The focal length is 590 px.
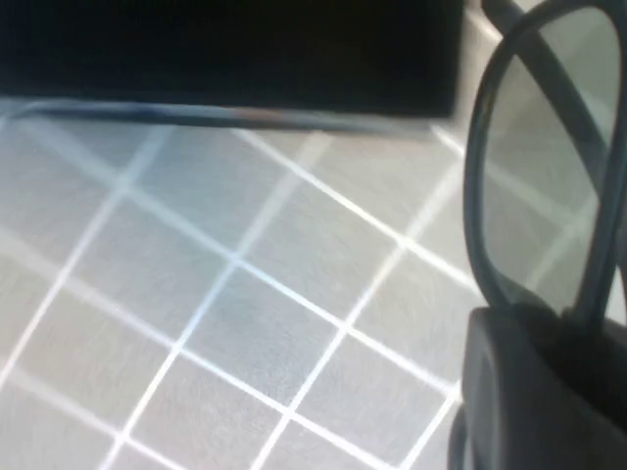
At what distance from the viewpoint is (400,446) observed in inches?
9.61

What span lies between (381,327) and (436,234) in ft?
0.14

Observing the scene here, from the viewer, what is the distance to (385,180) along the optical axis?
0.23 metres

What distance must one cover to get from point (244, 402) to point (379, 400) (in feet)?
0.18

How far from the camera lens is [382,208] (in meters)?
0.23

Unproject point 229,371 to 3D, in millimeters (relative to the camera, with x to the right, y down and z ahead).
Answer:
(-33, 50, 239)

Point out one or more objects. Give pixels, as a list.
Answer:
- dark lens [550, 186]

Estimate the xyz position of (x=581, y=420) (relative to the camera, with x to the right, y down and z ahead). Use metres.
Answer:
(0.034, 0.022, 0.077)

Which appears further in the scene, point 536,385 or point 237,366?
point 237,366

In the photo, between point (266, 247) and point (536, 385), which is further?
point (266, 247)

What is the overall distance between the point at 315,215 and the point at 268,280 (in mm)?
32

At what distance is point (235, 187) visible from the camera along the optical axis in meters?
0.23

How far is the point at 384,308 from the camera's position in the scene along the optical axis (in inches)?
9.33

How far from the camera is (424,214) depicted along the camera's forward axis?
23.2 cm

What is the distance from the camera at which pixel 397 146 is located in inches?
8.97

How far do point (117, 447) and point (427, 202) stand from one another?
0.521 feet

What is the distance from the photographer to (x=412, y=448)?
244mm
